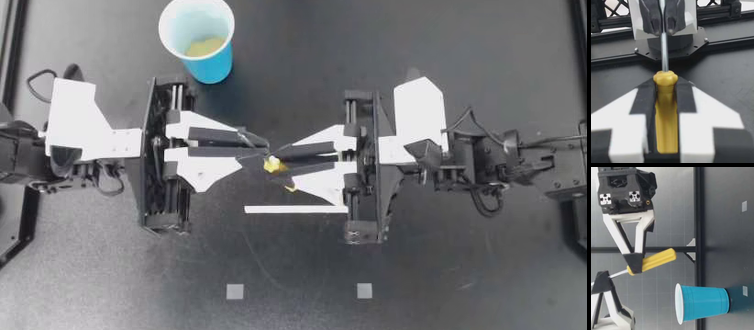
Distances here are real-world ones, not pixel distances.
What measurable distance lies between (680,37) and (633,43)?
0.201 metres

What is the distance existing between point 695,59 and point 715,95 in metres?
0.151

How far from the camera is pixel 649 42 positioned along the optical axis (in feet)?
1.902

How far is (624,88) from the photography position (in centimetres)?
50.1

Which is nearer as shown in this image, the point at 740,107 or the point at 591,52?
the point at 740,107

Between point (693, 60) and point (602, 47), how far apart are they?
31.1cm

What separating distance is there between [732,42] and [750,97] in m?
0.214

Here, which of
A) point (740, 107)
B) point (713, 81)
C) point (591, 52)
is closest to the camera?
point (740, 107)

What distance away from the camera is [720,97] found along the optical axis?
44.4cm

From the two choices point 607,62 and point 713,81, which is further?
point 607,62

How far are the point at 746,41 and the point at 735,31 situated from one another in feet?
0.298

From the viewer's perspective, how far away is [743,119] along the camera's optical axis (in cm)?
39.2

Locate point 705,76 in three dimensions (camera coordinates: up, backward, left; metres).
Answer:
(0.012, -0.508, -0.076)

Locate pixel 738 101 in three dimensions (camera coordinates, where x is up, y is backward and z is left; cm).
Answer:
(-3.9, -42.9, -13.0)

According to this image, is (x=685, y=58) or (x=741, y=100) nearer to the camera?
(x=741, y=100)

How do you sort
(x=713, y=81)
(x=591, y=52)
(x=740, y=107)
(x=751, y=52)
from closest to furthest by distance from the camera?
(x=740, y=107) → (x=713, y=81) → (x=751, y=52) → (x=591, y=52)

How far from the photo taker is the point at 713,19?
2.440ft

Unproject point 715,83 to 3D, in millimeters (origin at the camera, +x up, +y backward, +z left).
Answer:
(-6, -480, -94)

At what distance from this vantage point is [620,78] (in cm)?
53.8

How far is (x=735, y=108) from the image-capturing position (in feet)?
1.364

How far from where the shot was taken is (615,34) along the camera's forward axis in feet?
2.412

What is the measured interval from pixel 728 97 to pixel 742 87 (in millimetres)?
46

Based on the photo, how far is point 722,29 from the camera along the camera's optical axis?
0.700 m
